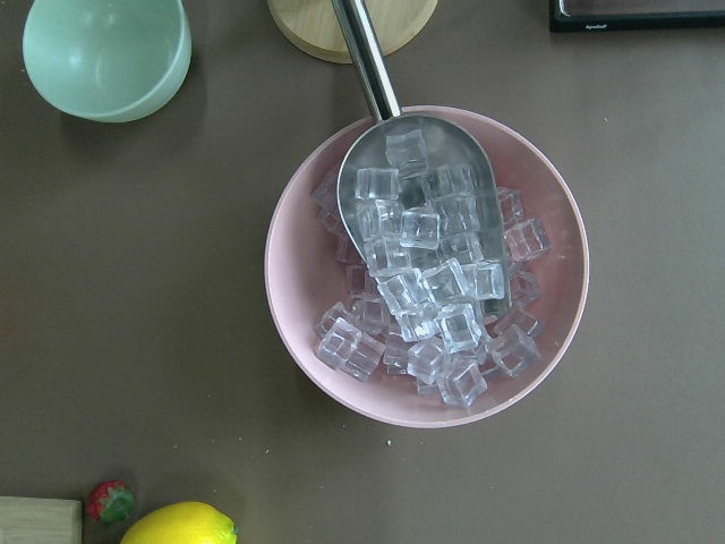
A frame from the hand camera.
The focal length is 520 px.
In this picture, how far from the camera is the point at (95, 77) in cm?
45.1 cm

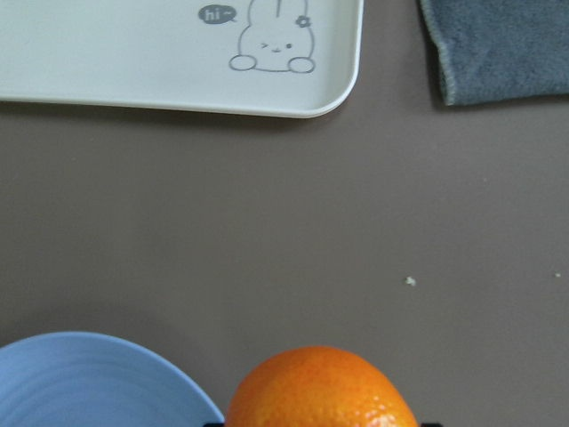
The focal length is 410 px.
In this picture, how far from the camera is the point at (399, 293) in cm?
25.0 cm

